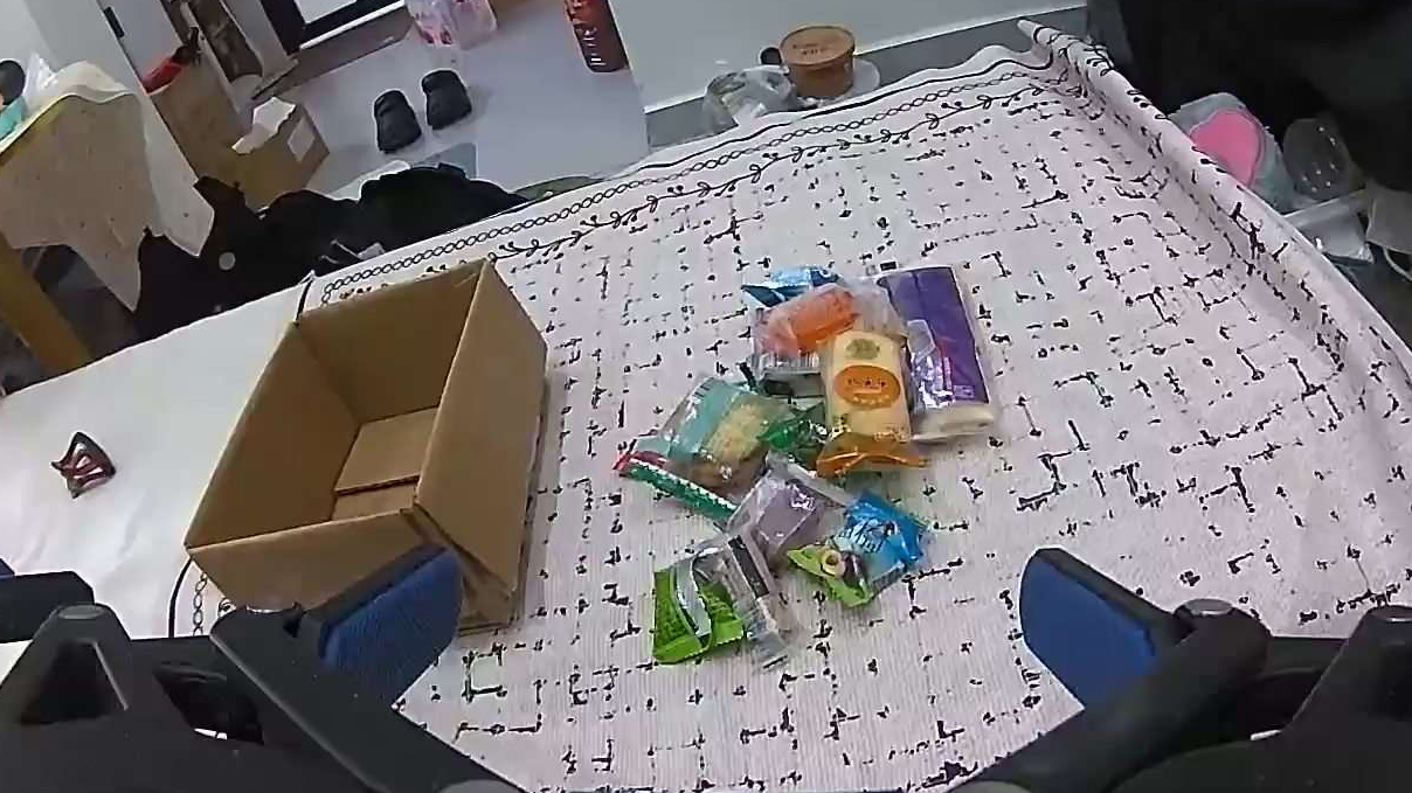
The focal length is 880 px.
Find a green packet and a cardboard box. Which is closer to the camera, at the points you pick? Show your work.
Green packet: at (697, 619), depth ~ 37.9 cm
Cardboard box: at (385, 435), depth ~ 57.1 cm
Comparison: 37.9 < 57.1
Closer to the camera: green packet
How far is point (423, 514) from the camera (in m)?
0.371
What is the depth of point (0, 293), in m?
0.930
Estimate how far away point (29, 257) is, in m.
1.212
